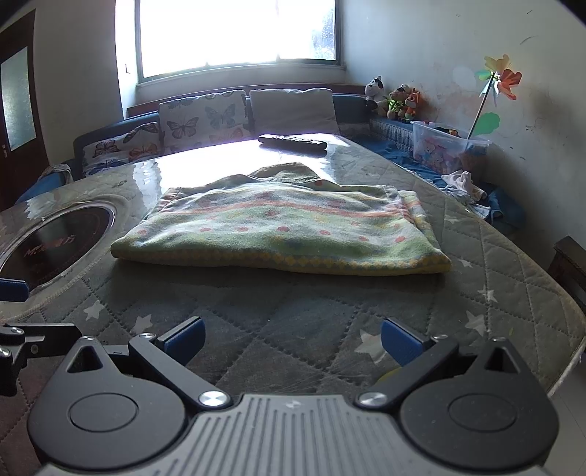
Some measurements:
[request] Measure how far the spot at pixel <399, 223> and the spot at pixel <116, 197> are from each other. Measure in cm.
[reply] 44.4 centimeters
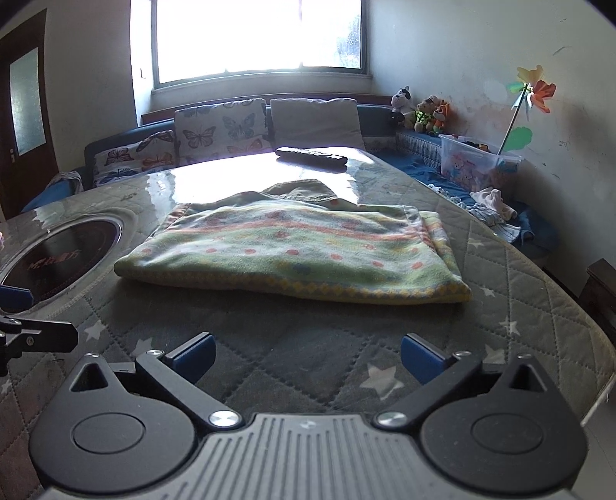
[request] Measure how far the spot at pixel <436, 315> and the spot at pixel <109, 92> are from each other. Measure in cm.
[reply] 235.7 centimeters
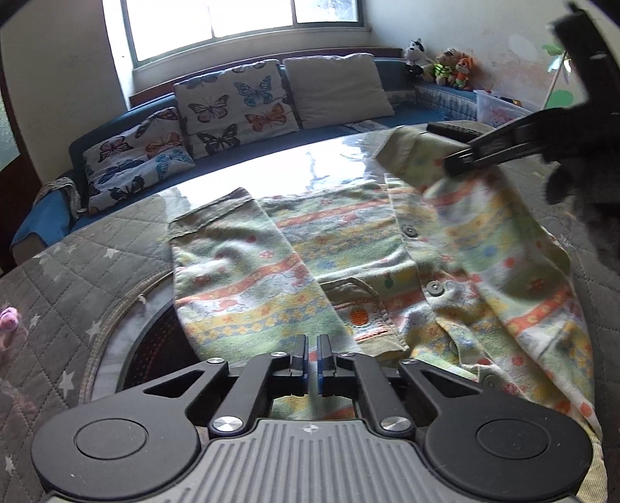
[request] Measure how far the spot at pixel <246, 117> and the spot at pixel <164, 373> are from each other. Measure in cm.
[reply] 153.5 centimeters
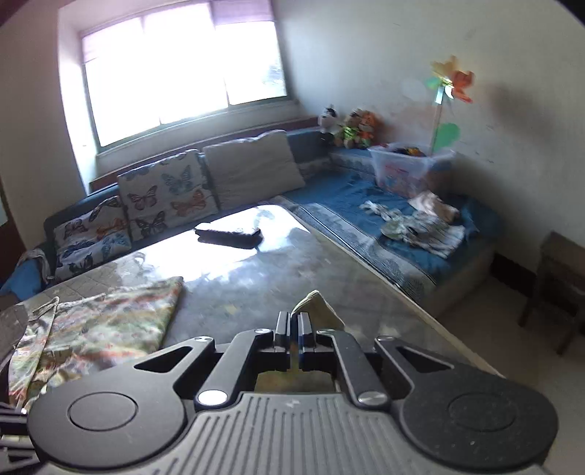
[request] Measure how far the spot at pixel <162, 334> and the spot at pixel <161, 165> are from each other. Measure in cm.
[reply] 161.3 centimeters
